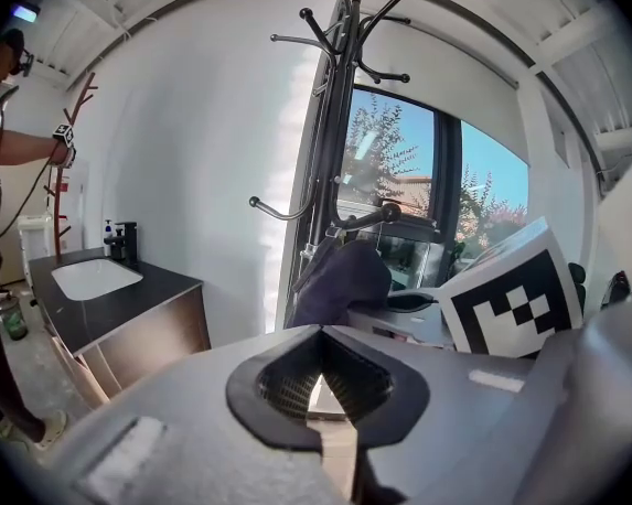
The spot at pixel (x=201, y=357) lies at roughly 6.4 centimeters from the camera.
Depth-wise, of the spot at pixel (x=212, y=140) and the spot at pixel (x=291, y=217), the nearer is the spot at pixel (x=291, y=217).
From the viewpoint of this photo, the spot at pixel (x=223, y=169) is 47.6 centimeters away.
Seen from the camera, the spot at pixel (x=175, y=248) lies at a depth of 52.5 centimeters.
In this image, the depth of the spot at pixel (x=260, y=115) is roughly 44.2 centimeters.
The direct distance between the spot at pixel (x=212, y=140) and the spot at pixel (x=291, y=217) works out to 49.5 centimeters.
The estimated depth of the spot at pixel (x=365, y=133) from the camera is 71.0 centimeters.
